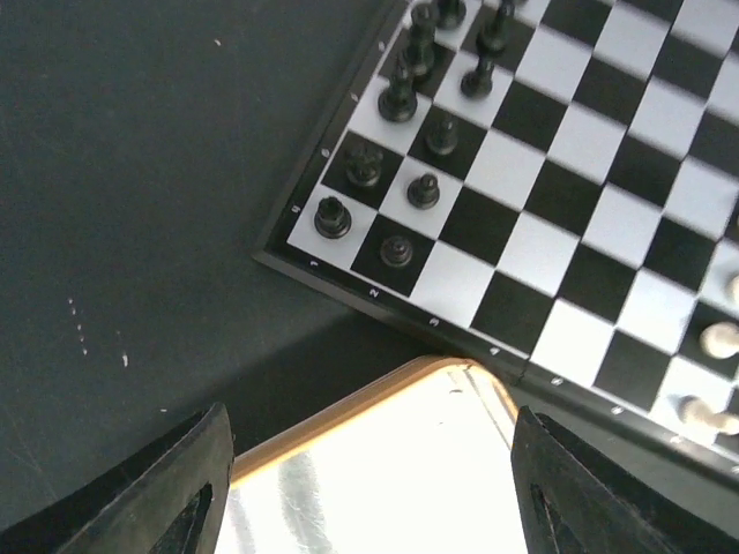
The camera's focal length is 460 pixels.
lateral correction for the board at 573,264 ... Right
gripper-frame up/down to the pawn at 476,85 ... Up by 62 mm
axial distance tip to the board at 573,264 ... 131 mm
gripper advance needed to reach the pawn at 476,85 ... 170 mm
the pawn at 476,85 left-right offset from the jaws ... Right by 49 mm
